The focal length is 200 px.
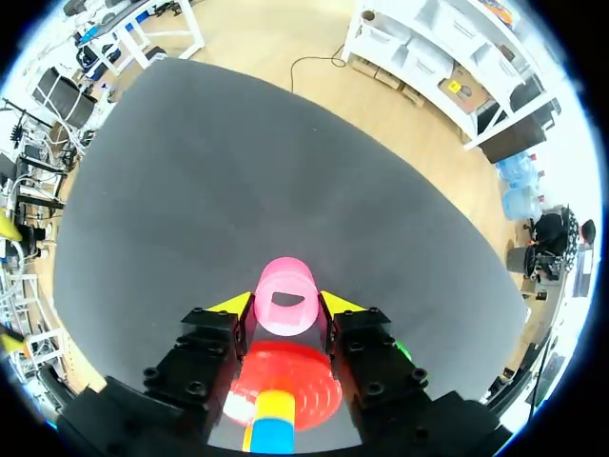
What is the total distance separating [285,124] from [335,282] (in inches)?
7.45

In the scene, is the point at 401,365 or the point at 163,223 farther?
the point at 163,223

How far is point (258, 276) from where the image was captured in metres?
0.21

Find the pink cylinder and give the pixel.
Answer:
[286,298]

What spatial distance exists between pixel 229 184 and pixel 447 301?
329mm

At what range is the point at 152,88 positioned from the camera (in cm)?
22.0

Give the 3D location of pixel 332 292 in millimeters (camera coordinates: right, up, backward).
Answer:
(43, -77, -207)

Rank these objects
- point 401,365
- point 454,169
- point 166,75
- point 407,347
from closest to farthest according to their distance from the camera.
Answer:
point 401,365, point 407,347, point 166,75, point 454,169

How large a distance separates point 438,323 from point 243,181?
1.062 feet

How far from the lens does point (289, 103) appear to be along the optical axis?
0.726 ft

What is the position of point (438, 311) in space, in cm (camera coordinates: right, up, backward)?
(20.3, -12.5, -20.6)

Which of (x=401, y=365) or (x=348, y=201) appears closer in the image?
(x=401, y=365)

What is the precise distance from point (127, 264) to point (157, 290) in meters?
0.06

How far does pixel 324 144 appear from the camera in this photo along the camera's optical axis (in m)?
0.22

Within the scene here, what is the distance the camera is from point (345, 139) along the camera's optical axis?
0.22 meters

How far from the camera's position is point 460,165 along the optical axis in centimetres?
96.2

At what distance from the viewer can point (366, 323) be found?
7.9cm

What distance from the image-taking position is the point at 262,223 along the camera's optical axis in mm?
211
